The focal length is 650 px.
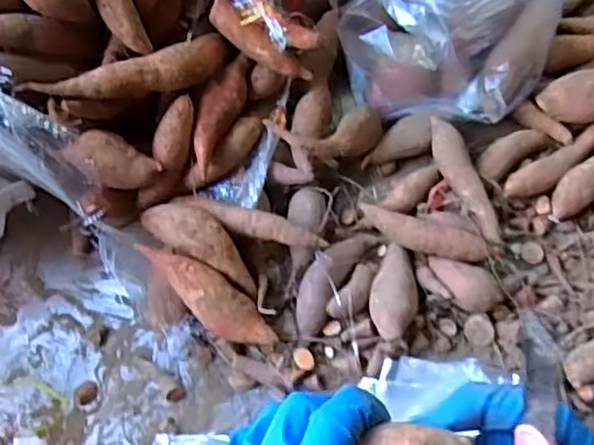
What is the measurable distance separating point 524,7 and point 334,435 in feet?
1.613

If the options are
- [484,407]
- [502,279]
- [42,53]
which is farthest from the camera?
[502,279]

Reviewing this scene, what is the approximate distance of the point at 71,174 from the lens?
518 mm

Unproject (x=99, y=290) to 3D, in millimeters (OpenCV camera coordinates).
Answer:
(-175, 60, 591)

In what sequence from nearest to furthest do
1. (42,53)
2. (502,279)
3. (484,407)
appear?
(484,407), (42,53), (502,279)

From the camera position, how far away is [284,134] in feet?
1.952

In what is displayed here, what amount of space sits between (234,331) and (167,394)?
75 millimetres

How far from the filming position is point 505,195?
608 mm

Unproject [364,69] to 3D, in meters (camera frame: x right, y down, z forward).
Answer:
(0.068, -0.155, 0.654)

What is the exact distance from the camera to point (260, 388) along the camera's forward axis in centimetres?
52.8

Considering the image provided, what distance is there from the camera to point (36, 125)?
490 mm

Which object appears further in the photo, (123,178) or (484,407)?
(123,178)

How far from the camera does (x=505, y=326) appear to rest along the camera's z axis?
551mm

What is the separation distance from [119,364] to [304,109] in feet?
0.912

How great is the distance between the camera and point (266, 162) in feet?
1.934

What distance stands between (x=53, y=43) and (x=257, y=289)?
257 millimetres

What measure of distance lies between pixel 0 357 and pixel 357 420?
0.408 meters

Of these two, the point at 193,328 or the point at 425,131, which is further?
the point at 425,131

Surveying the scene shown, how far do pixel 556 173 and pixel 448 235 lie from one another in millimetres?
137

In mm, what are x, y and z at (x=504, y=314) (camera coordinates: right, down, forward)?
(179, 79, 558)

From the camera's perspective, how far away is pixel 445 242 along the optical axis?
55.8cm

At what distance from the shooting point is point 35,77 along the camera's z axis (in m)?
0.524

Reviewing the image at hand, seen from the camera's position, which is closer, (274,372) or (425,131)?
(274,372)
